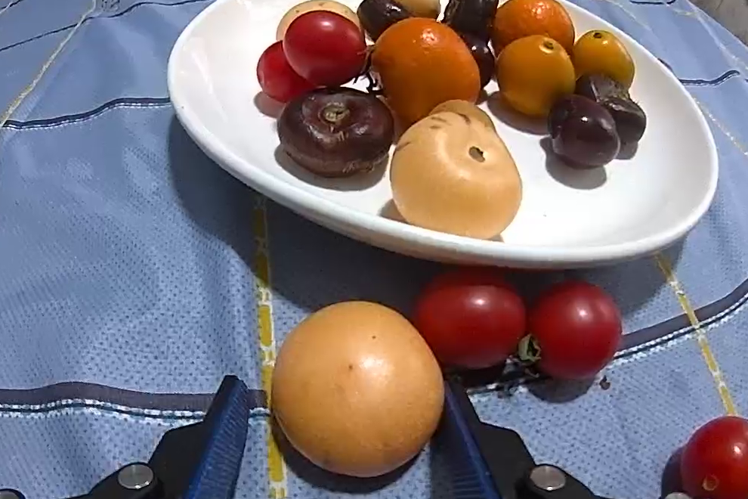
Between the yellow-orange round fruit seen at (356,385) and the white plate seen at (620,211), which is at greater depth?
the white plate
will need to grip the yellow-orange round fruit seen at (356,385), how wide is it
roughly 4.1 centimetres
Estimate the distance that separates the yellow-orange round fruit seen at (356,385) and the white plate seen at (620,211).
roughly 13.5 centimetres
